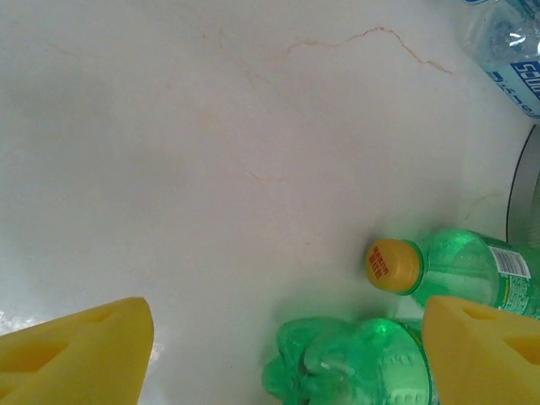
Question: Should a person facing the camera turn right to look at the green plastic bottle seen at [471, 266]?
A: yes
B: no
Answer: B

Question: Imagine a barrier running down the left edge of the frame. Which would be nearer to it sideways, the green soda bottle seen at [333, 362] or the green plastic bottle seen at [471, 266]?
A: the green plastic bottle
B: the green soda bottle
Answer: B

